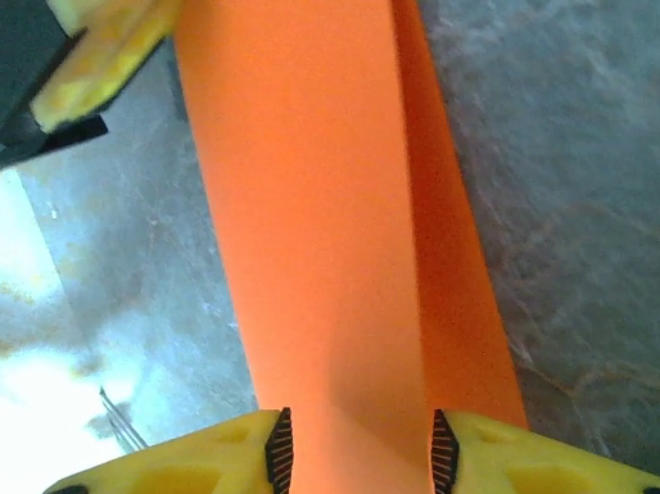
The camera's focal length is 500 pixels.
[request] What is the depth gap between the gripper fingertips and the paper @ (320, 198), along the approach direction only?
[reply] ~40 millimeters
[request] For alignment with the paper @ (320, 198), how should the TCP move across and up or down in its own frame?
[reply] left by 10 millimeters; up by 31 millimeters
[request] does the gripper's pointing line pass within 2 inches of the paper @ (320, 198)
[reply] yes
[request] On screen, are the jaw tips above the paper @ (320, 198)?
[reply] no
